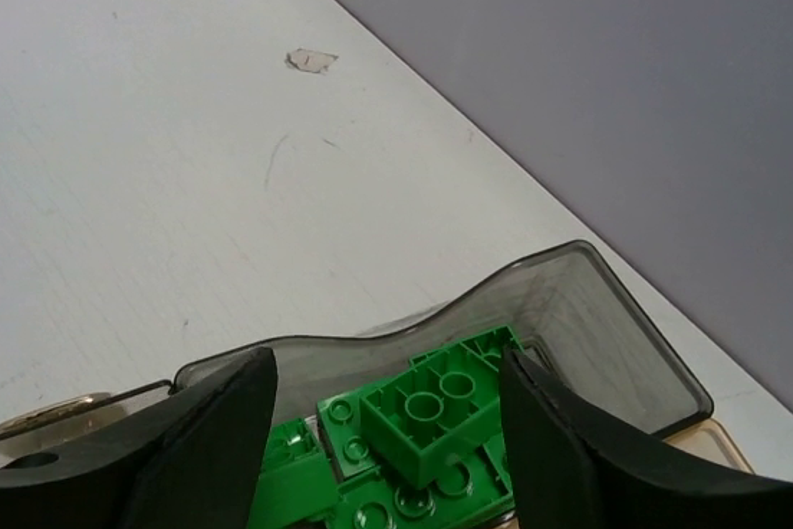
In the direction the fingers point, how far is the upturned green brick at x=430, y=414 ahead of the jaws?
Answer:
1.1 cm
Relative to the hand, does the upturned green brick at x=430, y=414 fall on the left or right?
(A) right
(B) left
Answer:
A
